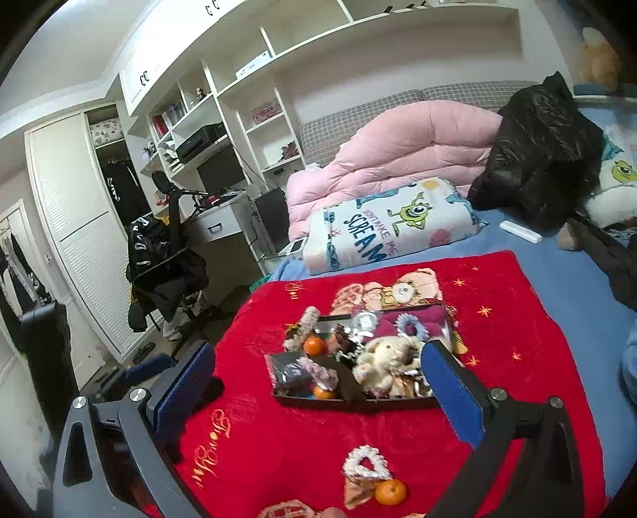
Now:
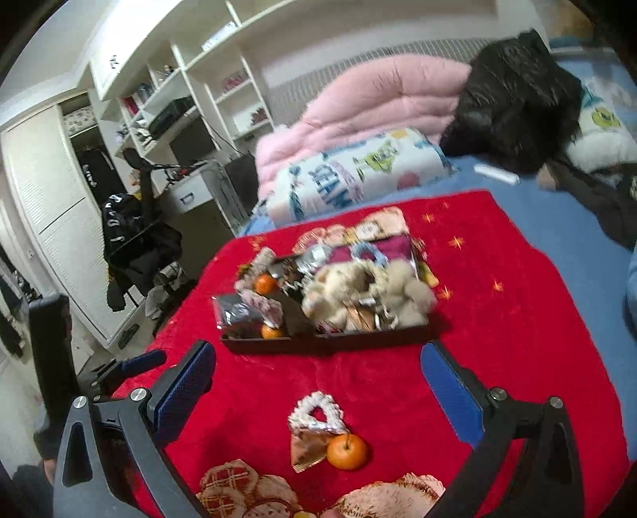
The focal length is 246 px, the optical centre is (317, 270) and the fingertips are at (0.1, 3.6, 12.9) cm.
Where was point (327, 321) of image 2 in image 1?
[375, 388]
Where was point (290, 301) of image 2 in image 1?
[343, 369]
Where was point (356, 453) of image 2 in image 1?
[399, 494]
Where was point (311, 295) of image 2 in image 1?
[364, 366]
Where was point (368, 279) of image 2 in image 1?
[412, 354]
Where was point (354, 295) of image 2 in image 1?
[401, 368]
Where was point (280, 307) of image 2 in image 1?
[336, 375]
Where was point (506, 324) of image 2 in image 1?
[521, 392]
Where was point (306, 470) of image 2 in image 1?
[356, 507]
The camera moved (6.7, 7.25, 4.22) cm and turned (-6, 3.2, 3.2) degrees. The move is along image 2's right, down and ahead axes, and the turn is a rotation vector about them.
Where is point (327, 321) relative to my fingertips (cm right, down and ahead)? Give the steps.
Match in image 1: (375, 388)
Lens distortion: too large to triangulate
Estimated depth ≈ 32.7 cm
Right of the camera = (x − centre x) × depth / focal length = (327 − 317) × 32.7 / 246 = 1.3 cm
Down from the camera = (y − centre y) × depth / focal length = (321 − 270) × 32.7 / 246 = 6.8 cm
Offset = (right, down, depth) − fingertips = (1.3, 6.8, 32.7) − (0.1, 3.6, 12.9) = (1.2, 3.2, 19.8) cm
Between the fingers? no
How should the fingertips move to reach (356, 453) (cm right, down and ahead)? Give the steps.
Match in image 1: (399, 494)
Lens distortion: too large to triangulate
Estimated depth ≈ 18.3 cm
Right of the camera ≈ 3.7 cm
Down from the camera ≈ 17.3 cm
Offset = (right, down, depth) − fingertips = (3.7, 17.3, 18.3) − (0.1, 3.6, 12.9) = (3.6, 13.7, 5.4) cm
Between the fingers? no
